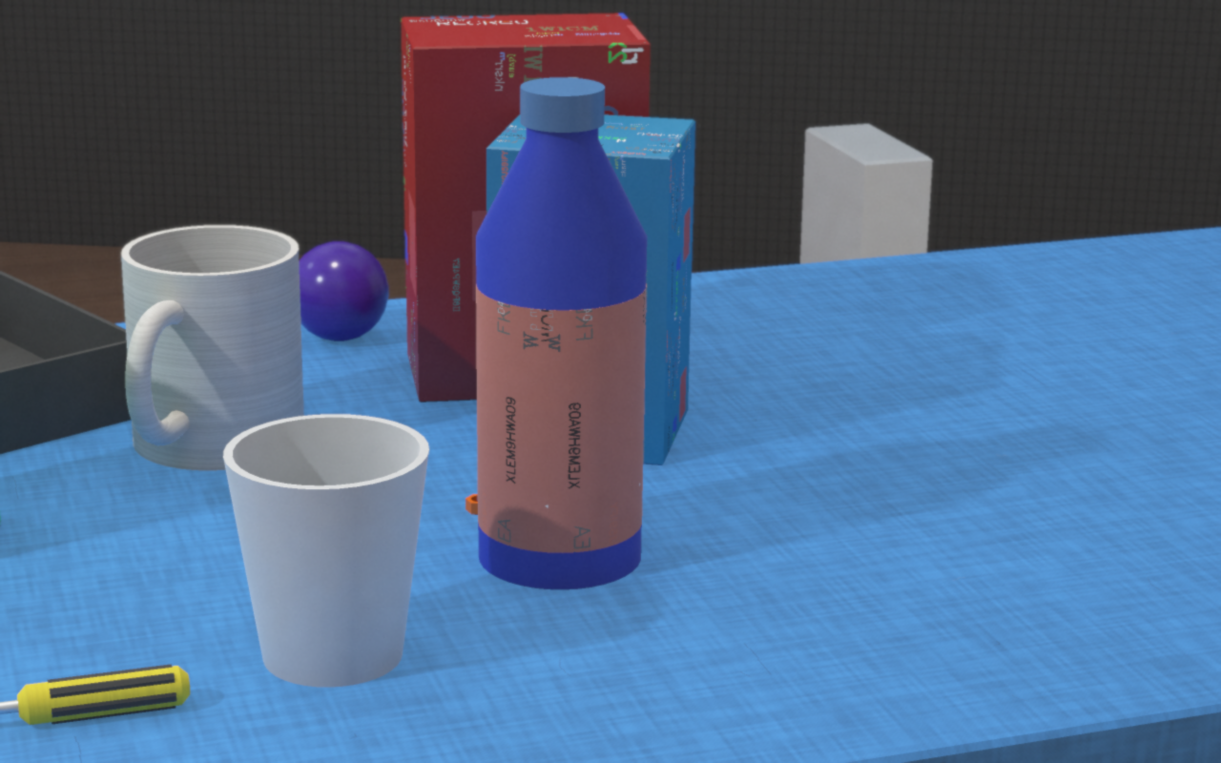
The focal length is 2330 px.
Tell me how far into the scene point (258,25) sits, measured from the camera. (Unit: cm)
438 cm
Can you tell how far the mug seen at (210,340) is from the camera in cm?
95 cm
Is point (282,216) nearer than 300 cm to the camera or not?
No
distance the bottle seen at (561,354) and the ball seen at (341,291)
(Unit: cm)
29 cm
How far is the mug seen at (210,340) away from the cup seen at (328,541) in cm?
21 cm
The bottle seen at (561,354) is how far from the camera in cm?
83 cm
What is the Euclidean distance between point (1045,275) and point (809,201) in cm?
196 cm
